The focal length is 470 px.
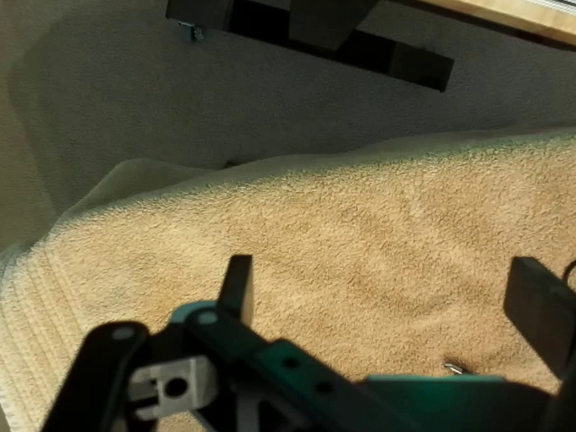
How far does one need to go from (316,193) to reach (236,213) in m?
0.071

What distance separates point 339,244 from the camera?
418mm

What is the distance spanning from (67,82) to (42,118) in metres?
0.108

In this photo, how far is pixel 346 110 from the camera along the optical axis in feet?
3.627

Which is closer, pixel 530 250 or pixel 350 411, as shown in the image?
pixel 350 411

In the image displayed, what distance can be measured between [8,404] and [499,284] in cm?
47.2

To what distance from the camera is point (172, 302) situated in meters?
0.424

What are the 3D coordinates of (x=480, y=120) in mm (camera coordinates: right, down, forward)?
(451, -223, 1109)

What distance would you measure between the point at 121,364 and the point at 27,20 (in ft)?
4.002

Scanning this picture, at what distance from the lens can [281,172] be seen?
41.1 cm

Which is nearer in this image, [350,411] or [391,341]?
[350,411]

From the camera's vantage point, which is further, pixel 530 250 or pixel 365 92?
pixel 365 92

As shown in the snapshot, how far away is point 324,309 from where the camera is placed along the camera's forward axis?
429mm

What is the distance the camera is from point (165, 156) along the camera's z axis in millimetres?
1133

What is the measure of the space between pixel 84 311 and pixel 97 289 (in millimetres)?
25

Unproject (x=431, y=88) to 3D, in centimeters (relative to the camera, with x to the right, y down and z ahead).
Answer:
(32.7, -29.1, 107.5)

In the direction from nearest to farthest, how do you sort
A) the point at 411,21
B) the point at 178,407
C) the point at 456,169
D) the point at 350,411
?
1. the point at 350,411
2. the point at 178,407
3. the point at 456,169
4. the point at 411,21

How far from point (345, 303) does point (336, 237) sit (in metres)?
0.062

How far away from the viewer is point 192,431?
450 mm

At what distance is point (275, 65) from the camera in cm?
108.7

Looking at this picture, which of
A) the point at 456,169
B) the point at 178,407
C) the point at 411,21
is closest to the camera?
the point at 178,407

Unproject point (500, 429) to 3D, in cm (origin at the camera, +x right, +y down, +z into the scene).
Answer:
(3.7, 3.8, 8.2)

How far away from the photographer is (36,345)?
1.404ft
